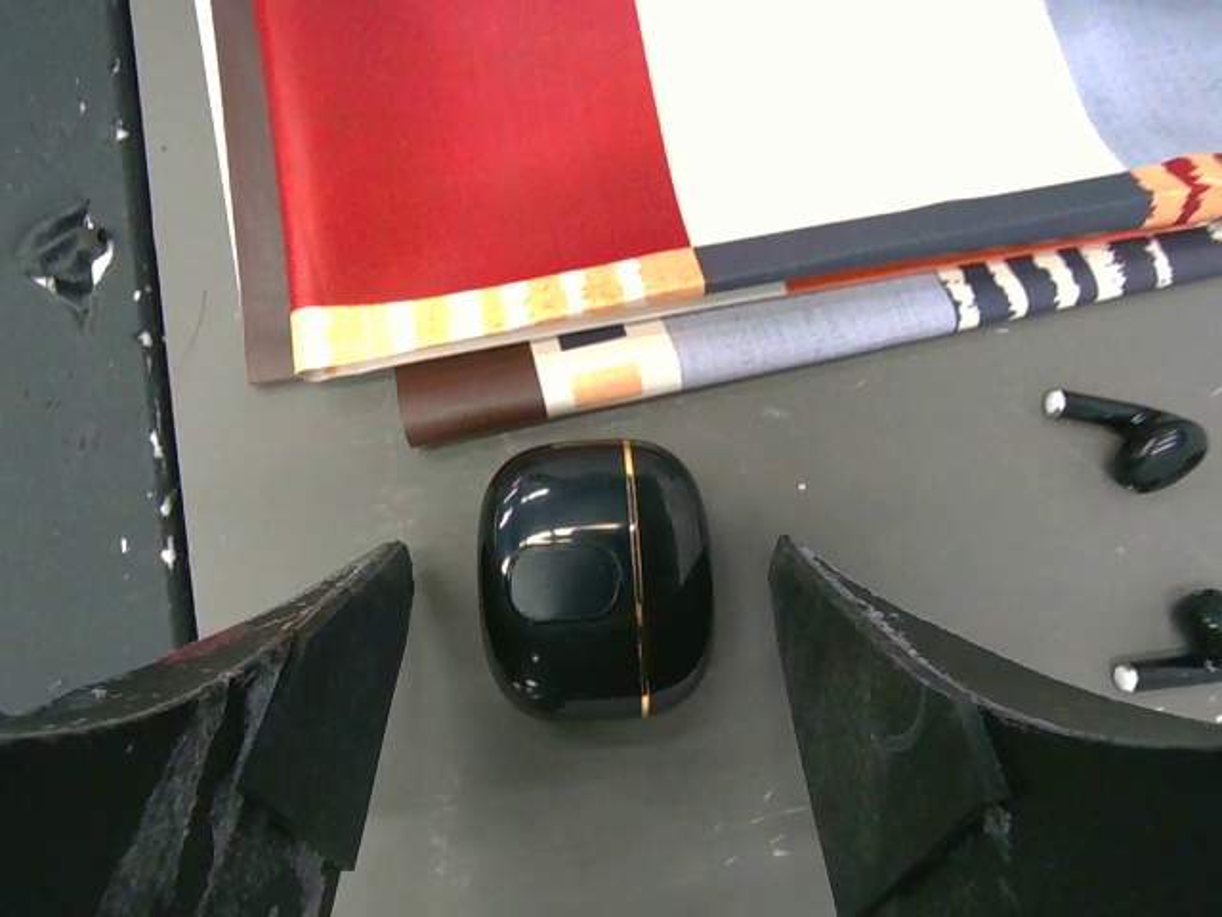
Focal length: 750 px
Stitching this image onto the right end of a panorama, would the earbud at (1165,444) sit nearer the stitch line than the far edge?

No

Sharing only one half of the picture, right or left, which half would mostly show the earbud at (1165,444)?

Right

